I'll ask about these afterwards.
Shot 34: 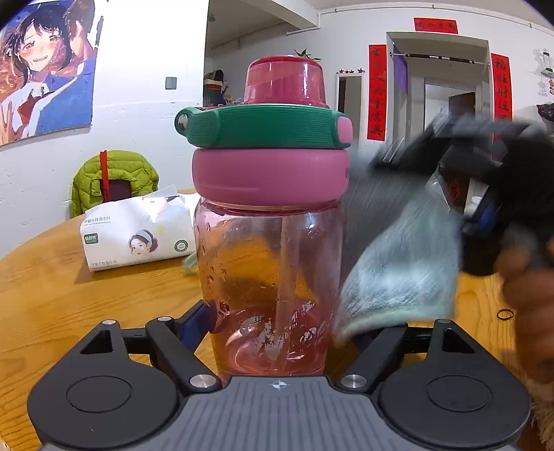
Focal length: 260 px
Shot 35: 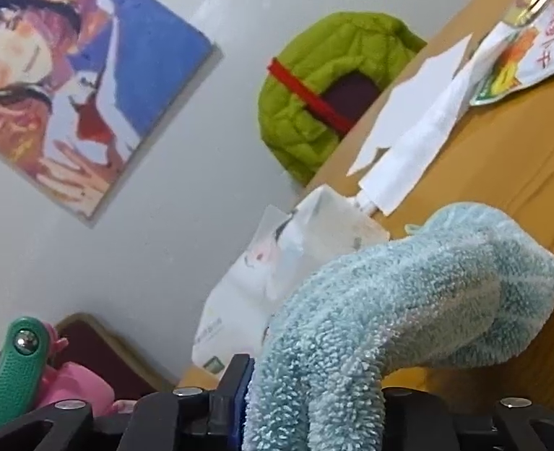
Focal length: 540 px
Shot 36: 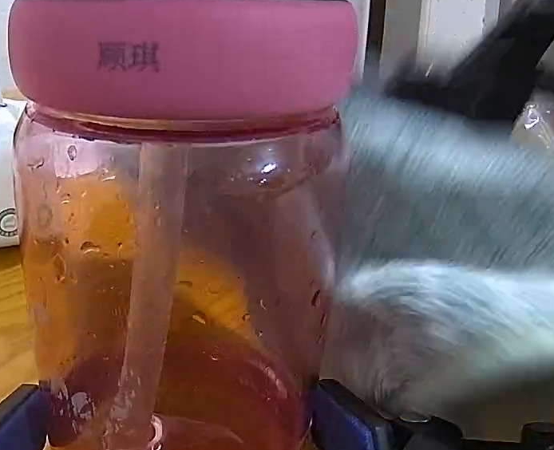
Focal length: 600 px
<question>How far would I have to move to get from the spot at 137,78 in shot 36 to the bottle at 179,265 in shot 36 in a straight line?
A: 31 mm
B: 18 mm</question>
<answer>A</answer>
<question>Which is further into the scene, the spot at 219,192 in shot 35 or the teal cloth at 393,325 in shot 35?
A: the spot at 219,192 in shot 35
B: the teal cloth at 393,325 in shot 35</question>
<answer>A</answer>
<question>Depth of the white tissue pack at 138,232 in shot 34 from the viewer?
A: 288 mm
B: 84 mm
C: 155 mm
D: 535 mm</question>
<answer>A</answer>
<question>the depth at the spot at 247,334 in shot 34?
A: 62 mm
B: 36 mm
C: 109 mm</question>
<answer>C</answer>
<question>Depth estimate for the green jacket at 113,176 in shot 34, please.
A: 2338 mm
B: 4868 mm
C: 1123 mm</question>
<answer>C</answer>
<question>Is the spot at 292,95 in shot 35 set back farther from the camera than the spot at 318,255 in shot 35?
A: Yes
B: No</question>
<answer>A</answer>
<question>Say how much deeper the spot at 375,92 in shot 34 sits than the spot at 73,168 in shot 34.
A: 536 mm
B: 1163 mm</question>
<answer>B</answer>
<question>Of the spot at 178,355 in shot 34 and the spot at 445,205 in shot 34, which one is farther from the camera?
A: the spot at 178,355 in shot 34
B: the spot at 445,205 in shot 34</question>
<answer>B</answer>
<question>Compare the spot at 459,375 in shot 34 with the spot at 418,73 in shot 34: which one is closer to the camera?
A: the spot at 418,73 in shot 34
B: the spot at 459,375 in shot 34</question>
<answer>B</answer>
